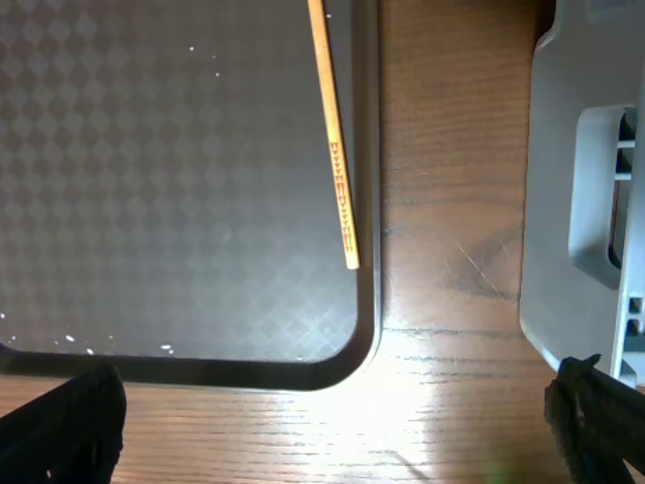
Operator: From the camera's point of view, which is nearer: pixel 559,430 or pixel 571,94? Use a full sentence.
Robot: For pixel 559,430 versus pixel 571,94, closer to the camera is pixel 559,430.
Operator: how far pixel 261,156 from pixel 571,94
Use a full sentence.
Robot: Pixel 571,94 lies at a distance from pixel 261,156 of about 159mm.
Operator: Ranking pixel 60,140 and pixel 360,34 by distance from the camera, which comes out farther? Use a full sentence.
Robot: For pixel 60,140 versus pixel 360,34, the deeper object is pixel 60,140.
